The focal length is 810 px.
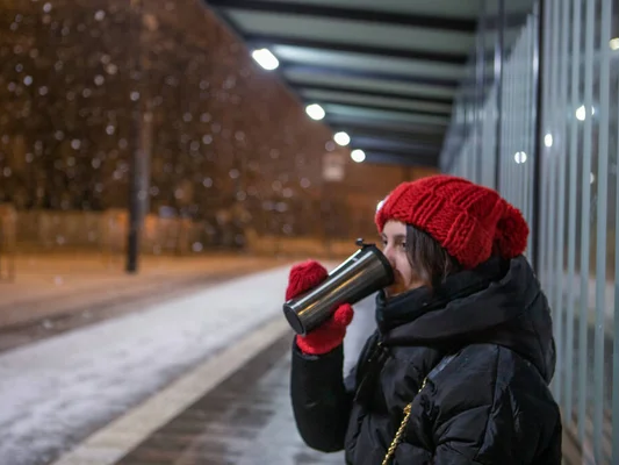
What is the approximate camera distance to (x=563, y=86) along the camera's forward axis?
328cm

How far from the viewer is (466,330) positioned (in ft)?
5.42

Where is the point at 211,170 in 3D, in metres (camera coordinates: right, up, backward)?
(-3.47, 2.21, -28.75)

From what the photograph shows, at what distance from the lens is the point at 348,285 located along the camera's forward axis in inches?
70.3

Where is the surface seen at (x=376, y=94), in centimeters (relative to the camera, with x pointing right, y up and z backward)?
(89, 183, -1076)

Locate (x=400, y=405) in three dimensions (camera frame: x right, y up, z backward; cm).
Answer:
(20, -38, -177)

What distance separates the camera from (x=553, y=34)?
3569 millimetres

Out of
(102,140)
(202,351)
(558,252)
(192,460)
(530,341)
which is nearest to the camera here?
(530,341)

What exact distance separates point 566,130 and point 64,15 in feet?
57.7

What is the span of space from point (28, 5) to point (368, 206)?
76.9ft

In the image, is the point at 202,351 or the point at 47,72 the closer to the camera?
the point at 202,351

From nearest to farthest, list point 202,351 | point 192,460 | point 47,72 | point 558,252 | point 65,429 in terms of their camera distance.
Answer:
point 558,252 → point 192,460 → point 65,429 → point 202,351 → point 47,72

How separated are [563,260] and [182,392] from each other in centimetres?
374

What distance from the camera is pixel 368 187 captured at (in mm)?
40487

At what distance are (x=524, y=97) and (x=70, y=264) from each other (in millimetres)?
17691

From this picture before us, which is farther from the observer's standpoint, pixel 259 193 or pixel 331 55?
pixel 259 193

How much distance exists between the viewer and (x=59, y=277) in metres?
16.7

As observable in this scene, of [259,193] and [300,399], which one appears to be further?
[259,193]

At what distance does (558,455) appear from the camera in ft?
5.49

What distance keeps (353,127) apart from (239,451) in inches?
391

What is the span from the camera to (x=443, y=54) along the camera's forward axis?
325 inches

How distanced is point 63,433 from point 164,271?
13793 mm

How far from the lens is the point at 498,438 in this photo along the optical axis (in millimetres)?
1528
